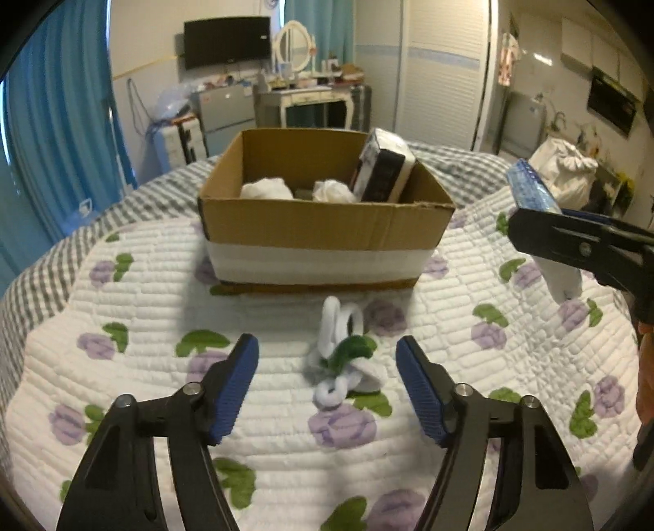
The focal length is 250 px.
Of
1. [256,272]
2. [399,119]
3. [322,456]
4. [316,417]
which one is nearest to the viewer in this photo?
[322,456]

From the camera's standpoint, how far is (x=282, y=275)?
222 mm

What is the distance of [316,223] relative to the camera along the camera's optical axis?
0.184 metres

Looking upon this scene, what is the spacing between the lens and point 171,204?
31.6cm

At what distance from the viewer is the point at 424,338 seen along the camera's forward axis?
0.227 m

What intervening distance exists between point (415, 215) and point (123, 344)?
302 millimetres

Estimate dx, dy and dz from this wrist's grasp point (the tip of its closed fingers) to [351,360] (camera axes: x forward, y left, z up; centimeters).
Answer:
(5.0, -2.0, -2.8)

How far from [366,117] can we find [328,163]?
2269 mm

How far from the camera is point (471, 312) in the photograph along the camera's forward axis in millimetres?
248

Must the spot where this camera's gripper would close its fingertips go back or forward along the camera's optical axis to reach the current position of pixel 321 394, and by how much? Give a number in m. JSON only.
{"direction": "forward", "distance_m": 0.051}

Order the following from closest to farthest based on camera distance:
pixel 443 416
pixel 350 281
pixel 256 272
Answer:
pixel 443 416 → pixel 256 272 → pixel 350 281

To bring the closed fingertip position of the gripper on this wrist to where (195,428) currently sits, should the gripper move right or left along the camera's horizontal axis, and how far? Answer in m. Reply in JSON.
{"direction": "left", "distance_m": 0.038}

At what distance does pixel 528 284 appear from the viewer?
0.244 meters

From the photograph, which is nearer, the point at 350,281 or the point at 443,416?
the point at 443,416

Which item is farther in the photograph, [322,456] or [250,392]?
[250,392]

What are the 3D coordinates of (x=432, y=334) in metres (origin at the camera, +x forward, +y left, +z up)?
(0.229, -0.107, -0.058)

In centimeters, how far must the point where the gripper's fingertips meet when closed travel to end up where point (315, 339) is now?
9.0

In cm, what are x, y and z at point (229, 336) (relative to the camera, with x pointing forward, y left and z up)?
(20.9, 8.4, -5.5)

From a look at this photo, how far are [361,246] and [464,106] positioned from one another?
2170mm

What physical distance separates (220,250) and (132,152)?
6.315 ft

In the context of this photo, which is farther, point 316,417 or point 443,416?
point 316,417

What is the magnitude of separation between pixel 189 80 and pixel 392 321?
205.9cm

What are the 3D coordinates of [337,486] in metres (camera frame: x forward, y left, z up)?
(0.128, -0.009, -0.145)

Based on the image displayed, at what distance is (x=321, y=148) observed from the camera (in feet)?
1.014

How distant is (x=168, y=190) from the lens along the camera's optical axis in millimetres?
348

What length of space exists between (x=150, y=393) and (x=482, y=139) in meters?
2.364

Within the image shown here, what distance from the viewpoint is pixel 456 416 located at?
64 mm
